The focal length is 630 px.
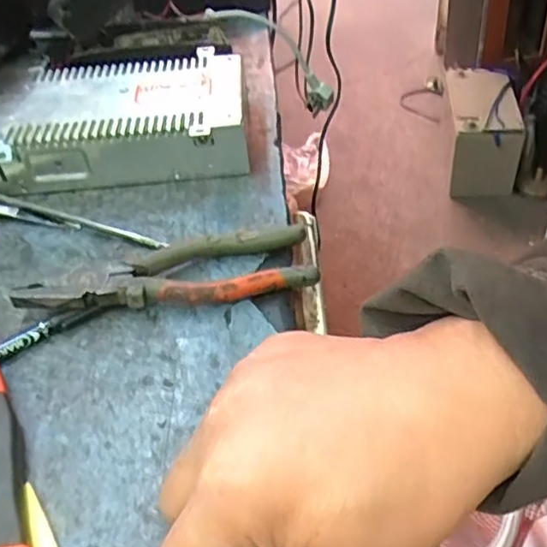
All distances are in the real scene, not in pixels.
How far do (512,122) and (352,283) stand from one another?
0.585m

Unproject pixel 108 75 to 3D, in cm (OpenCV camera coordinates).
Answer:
(-14.3, -17.2, 56.1)

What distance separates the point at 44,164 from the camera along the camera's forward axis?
51.5 centimetres

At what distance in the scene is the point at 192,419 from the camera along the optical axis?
367 millimetres

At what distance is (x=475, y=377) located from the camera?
0.694 feet

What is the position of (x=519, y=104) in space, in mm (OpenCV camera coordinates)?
(664, -456, 1663)

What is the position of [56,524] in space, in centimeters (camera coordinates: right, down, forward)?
(-11.0, 12.8, 33.0)

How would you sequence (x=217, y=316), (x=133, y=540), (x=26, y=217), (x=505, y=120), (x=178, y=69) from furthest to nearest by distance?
(x=505, y=120) → (x=178, y=69) → (x=26, y=217) → (x=217, y=316) → (x=133, y=540)

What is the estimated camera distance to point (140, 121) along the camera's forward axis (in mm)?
504

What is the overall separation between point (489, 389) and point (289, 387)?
0.068 meters

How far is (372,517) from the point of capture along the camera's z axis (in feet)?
0.638

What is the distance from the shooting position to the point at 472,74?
1.783 meters

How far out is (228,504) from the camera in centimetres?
19.6

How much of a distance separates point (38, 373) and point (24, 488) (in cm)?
8.1

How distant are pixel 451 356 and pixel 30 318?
308 mm

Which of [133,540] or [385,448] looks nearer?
[385,448]

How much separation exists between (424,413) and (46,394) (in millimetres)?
262

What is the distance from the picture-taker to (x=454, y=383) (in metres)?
0.210

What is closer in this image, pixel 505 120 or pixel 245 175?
pixel 245 175

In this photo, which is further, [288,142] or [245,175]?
[288,142]

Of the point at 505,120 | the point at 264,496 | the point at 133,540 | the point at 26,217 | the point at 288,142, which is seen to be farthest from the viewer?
the point at 288,142

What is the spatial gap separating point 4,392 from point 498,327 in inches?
11.02

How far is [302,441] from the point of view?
201mm
